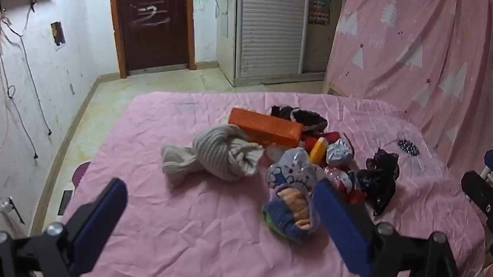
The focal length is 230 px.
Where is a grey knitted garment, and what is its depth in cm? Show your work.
Pixel: (221, 151)
Opposite edges: (210, 127), (214, 175)
Size in the image = √((214 - 210)² + (175 - 127)²) = 48 px
Real size ≈ 5.3 cm
Depth = focal length × real size / size in the image = 230 × 5.3 / 48 = 25.4 cm
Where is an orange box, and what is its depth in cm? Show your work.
Pixel: (262, 128)
Opposite edges: (228, 121), (300, 138)
Size in the image = √((300 - 228)² + (138 - 121)²) = 74 px
Real size ≈ 9.0 cm
Depth = focal length × real size / size in the image = 230 × 9.0 / 74 = 28.0 cm
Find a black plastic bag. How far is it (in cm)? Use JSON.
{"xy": [377, 179], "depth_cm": 20.7}
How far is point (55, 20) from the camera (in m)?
1.256
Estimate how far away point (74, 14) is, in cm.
161.6
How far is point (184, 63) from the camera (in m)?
2.644
